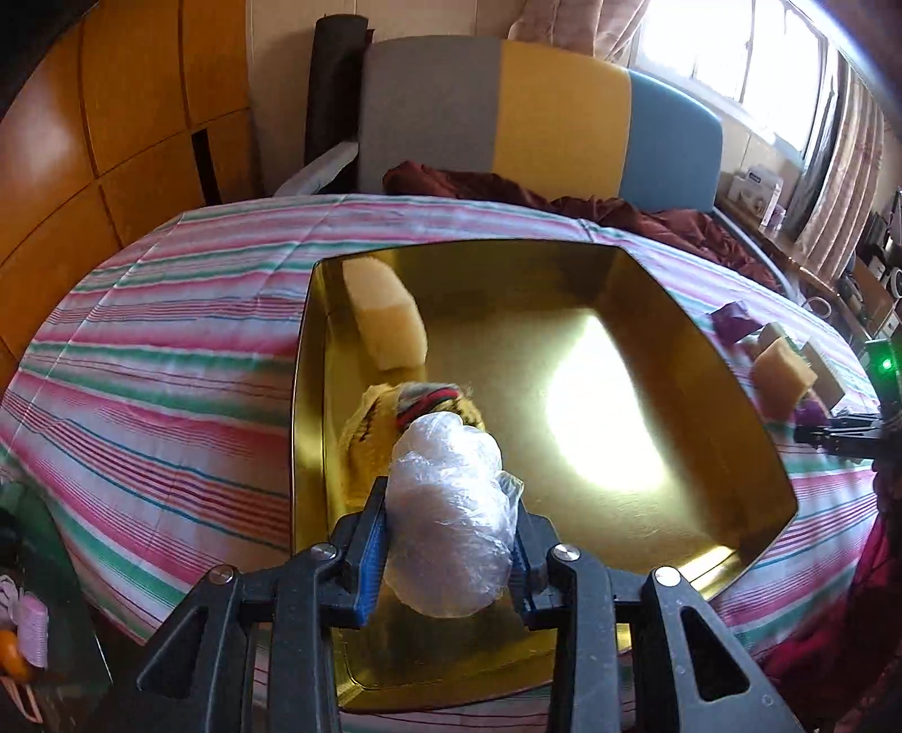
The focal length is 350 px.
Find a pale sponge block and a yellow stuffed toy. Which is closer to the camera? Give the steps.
Pale sponge block: pixel (387, 319), depth ~ 20.1 cm
Yellow stuffed toy: pixel (378, 429), depth ~ 15.2 cm
Compare the depths: 15.2 < 20.1
Closer to the camera: yellow stuffed toy
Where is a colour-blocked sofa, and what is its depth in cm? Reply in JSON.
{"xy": [536, 113], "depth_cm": 67.2}
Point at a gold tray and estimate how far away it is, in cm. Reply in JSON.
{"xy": [705, 350], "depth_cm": 20.2}
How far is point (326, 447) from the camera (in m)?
0.196
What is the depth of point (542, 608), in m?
0.064
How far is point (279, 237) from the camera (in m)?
0.365
